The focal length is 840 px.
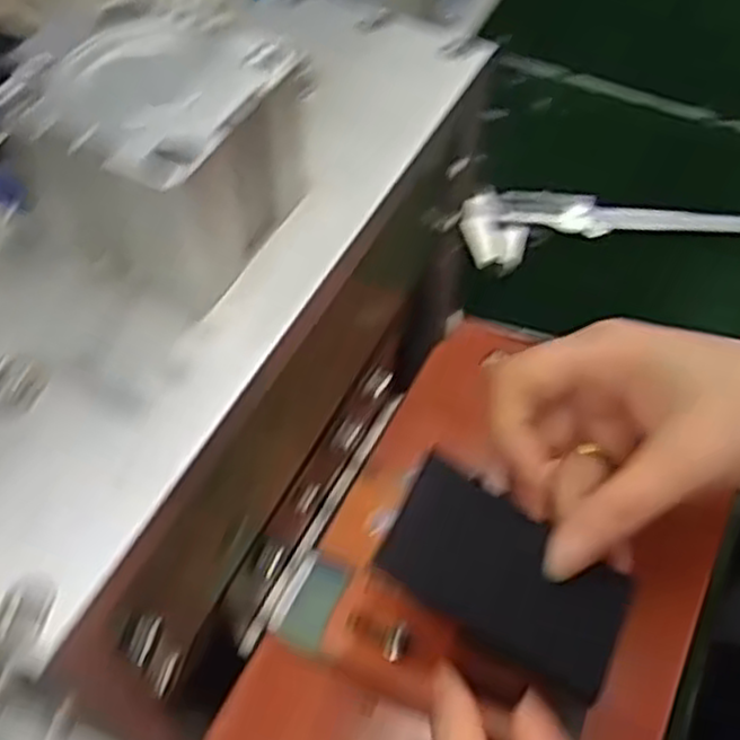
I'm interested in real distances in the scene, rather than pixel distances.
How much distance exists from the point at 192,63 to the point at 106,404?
8.2 centimetres

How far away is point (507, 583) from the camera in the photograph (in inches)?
10.75

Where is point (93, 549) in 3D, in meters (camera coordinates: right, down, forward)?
(-0.056, 0.037, 0.172)

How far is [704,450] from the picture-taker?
25.9cm

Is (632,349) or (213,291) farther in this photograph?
(632,349)

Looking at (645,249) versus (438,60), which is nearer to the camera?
(438,60)

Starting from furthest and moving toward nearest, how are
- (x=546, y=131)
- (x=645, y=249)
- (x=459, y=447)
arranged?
1. (x=546, y=131)
2. (x=645, y=249)
3. (x=459, y=447)

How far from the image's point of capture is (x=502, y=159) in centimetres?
68.9

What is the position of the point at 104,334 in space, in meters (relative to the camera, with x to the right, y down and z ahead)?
(-0.064, -0.008, 0.208)

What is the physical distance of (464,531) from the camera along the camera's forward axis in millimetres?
274

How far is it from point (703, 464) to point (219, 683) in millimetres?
177

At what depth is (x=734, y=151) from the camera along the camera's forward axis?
66.1 centimetres

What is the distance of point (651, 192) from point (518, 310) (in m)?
0.213

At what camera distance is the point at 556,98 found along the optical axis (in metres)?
0.678

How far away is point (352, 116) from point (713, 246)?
0.411 m

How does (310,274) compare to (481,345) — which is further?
(481,345)

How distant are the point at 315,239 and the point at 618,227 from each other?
412mm

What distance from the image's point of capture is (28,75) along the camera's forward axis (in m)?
0.198

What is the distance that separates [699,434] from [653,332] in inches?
1.60

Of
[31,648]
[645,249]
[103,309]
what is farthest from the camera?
[645,249]

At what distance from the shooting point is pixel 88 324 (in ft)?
0.689

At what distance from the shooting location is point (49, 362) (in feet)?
0.658

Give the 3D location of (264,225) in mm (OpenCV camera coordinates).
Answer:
(-27, -38, 227)
